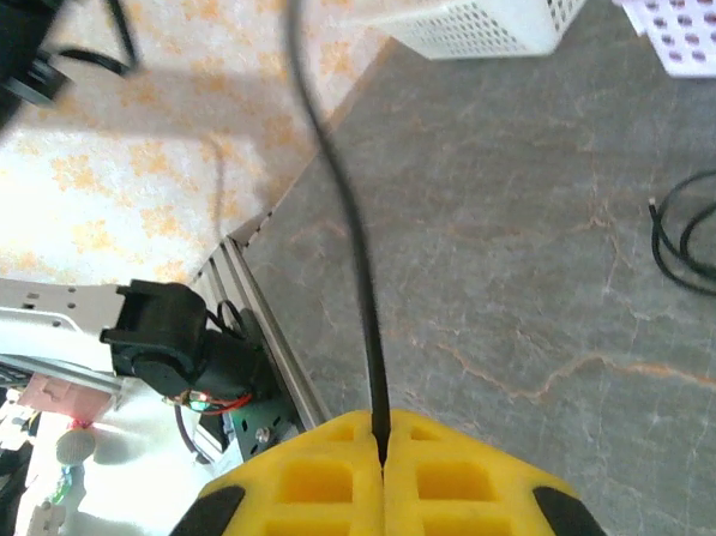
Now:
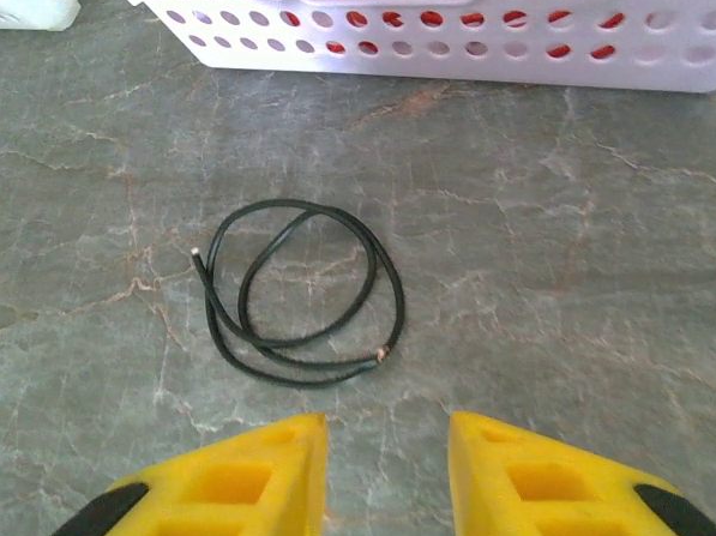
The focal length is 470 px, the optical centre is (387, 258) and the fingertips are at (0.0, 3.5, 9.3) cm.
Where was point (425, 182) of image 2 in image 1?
out of view
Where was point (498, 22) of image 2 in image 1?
out of view
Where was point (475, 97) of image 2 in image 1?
out of view
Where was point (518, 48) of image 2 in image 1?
out of view
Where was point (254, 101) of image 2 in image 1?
[711, 101]
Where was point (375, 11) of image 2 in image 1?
out of view
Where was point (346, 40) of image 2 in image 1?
out of view
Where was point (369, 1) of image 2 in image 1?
out of view
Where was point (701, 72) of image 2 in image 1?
out of view
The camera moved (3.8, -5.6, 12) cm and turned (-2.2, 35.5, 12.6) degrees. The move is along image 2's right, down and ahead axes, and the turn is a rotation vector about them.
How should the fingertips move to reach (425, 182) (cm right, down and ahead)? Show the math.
Match in image 1: out of view, so can't triangulate
Depth ≈ 19.0 cm
Right of the camera = (x - centre x) × depth / focal length = (425 - 387) × 19.0 / 470 = 1.5 cm
Down from the camera = (y - centre y) × depth / focal length = (182 - 258) × 19.0 / 470 = -3.1 cm
From the fingertips = (right, down, depth) - fingertips = (1.5, -3.1, 19.0) - (0.0, 3.5, 9.3) = (1.5, -6.6, 9.7) cm
Would the fingertips close on that exact spot? no
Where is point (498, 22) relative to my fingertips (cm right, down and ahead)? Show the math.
Match in image 1: out of view, so can't triangulate
Depth ≈ 16.0 cm
Right of the camera = (x - centre x) × depth / focal length = (498 - 387) × 16.0 / 470 = 3.8 cm
Down from the camera = (y - centre y) × depth / focal length = (22 - 258) × 16.0 / 470 = -8.0 cm
From the fingertips = (right, down, depth) - fingertips = (3.8, -8.0, 16.0) - (0.0, 3.5, 9.3) = (3.8, -11.5, 6.7) cm
Would the fingertips close on that exact spot? no
